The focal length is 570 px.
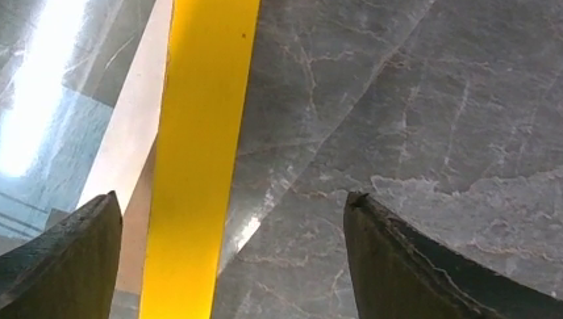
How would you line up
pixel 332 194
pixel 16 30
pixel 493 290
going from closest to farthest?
pixel 493 290
pixel 16 30
pixel 332 194

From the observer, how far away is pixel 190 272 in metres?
0.160

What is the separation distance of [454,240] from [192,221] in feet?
0.282

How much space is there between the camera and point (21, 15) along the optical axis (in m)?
0.151

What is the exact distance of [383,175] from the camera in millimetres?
177

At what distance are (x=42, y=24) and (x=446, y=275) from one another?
12.3 centimetres

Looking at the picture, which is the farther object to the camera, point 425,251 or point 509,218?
point 509,218

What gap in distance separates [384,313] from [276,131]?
7.3cm

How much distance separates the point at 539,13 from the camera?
0.163 metres

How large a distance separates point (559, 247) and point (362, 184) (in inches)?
2.68

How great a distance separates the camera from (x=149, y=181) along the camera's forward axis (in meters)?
0.170

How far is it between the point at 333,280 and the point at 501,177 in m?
0.062

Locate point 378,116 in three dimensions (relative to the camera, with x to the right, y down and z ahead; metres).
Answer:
(0.028, -0.013, 0.170)

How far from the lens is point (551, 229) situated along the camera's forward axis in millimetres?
187

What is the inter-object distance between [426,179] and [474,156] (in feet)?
0.051

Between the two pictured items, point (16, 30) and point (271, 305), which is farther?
point (271, 305)

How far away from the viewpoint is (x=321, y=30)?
161 millimetres

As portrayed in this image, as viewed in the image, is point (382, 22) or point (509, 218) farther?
point (509, 218)

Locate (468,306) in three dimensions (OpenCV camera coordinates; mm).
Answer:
(25, 20, 80)

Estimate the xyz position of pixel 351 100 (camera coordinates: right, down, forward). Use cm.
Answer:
(2.0, -1.7, 16.8)

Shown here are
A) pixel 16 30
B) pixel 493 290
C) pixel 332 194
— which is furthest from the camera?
pixel 332 194

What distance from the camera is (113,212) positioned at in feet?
0.441

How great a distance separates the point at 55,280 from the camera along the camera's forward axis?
0.093 m
